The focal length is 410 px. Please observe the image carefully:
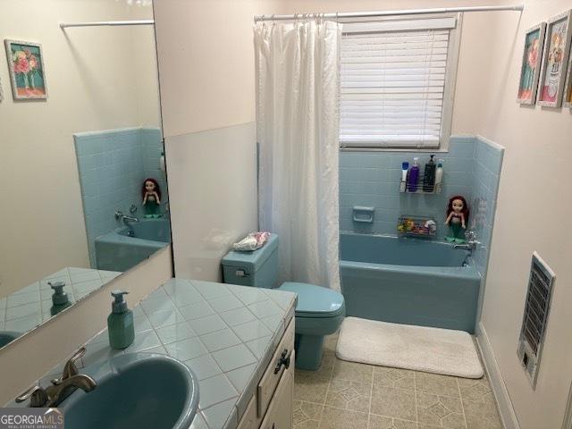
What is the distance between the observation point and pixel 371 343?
2.69 meters

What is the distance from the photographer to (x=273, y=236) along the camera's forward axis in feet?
8.50

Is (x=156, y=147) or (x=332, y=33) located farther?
(x=332, y=33)

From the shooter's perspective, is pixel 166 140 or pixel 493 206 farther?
pixel 493 206

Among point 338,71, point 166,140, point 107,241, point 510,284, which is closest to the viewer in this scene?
point 107,241

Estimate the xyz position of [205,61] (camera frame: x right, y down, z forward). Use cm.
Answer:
(-38, -73, 194)

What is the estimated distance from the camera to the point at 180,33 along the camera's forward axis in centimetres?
169

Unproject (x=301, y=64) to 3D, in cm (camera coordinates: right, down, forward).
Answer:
(10, -92, 251)

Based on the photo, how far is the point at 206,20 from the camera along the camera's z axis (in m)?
1.93

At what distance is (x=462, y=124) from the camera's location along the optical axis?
3162 mm

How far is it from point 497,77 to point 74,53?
2.58 meters

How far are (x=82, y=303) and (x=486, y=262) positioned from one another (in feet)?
7.76

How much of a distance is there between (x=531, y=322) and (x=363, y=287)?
1.28 meters

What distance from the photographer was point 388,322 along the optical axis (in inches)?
116

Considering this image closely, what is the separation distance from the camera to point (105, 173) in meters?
1.35

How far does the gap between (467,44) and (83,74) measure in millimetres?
2787

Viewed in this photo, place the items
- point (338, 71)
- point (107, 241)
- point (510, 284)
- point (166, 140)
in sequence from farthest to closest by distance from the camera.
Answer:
point (338, 71) > point (510, 284) > point (166, 140) > point (107, 241)

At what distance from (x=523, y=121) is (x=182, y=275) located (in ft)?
6.07

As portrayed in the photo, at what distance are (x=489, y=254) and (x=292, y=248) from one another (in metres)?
1.26

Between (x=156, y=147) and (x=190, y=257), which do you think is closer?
(x=156, y=147)

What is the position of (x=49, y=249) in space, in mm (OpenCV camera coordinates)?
(-667, 100, 1149)

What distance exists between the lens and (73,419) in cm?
99

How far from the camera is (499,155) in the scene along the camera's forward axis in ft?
8.01
